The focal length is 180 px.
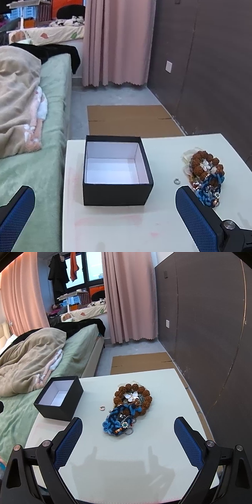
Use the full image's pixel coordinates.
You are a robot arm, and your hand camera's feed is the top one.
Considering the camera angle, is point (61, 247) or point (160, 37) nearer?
point (61, 247)

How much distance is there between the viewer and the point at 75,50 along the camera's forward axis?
1245mm

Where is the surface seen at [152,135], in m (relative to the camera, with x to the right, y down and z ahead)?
(0.177, 0.062, 1.181)

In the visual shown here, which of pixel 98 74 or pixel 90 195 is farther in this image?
pixel 98 74

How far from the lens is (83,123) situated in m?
1.213

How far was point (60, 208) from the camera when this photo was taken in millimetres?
255

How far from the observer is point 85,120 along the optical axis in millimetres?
1247

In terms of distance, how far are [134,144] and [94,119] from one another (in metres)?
0.966

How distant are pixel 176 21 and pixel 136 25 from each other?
40.9cm

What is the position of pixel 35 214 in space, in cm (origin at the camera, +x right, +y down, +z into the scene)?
(-13.9, 13.9, 22.5)

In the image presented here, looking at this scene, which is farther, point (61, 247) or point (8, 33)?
point (8, 33)

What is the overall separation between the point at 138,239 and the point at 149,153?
0.196 m

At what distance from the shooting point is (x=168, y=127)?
1291 millimetres

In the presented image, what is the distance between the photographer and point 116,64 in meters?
1.627

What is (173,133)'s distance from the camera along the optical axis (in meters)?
1.236

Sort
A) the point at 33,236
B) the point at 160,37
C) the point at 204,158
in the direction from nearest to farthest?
the point at 33,236 < the point at 204,158 < the point at 160,37

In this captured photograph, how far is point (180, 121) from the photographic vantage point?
1298mm

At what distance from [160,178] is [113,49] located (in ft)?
4.870

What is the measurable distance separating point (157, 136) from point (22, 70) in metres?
0.905

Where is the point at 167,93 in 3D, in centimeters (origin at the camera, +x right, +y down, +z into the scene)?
(36.1, -27.9, 148.6)

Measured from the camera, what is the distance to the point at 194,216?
80 mm

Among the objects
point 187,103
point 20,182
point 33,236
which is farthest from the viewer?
point 187,103

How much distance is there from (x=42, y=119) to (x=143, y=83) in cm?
150.3
